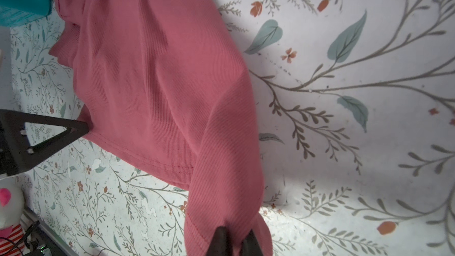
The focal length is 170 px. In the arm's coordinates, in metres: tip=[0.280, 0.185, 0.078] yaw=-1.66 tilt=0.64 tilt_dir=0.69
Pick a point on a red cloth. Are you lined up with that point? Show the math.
Red cloth: pixel (146, 46)
Spot straight below the gripper: (232, 236)
Gap right in the image ≈ -0.117 m
Gap up in the image ≈ 0.136 m
Image right, in the arm's axes = (cos(yaw), sin(yaw)) = (cos(-1.66), sin(-1.66)) = (-0.089, -0.996)
Image up, in the arm's axes = (-sin(yaw), cos(yaw)) = (0.996, -0.089)
Move = gap right × image right + gap up × image up = -0.117 × (-0.089, -0.996) + 0.136 × (0.996, -0.089) = (0.146, 0.104) m
Target = tip + move = (0.280, 0.185) + (0.146, 0.104) = (0.426, 0.289) m
Length of the move = √(0.146² + 0.104²) = 0.179 m
Lined up (within 0.02 m)? 0.179 ≥ 0.02, so no
